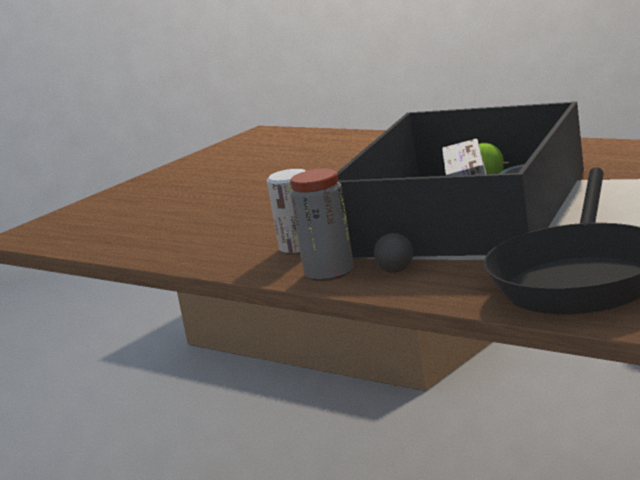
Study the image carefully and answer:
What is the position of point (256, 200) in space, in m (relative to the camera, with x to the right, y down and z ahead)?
(-0.115, -0.072, 2.317)

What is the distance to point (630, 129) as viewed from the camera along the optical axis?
4.76 meters

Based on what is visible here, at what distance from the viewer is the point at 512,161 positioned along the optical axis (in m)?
2.20

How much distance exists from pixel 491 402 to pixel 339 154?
806mm

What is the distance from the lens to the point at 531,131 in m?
2.17

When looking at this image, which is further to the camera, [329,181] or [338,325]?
[338,325]

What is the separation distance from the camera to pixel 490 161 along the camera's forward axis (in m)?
2.13

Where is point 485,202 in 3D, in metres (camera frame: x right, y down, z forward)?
(0.235, -0.053, 1.820)

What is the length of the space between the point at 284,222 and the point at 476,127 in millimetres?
430

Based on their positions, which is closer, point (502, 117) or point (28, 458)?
point (502, 117)

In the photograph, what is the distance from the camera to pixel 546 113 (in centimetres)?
214.9

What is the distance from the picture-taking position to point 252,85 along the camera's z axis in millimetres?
4432

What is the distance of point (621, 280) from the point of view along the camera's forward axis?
1561 millimetres

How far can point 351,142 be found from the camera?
8.564 ft

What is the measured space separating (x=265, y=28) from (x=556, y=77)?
1086 millimetres

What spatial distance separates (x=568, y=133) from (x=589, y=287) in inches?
21.96

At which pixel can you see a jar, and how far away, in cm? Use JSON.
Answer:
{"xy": [321, 224], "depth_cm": 182.6}
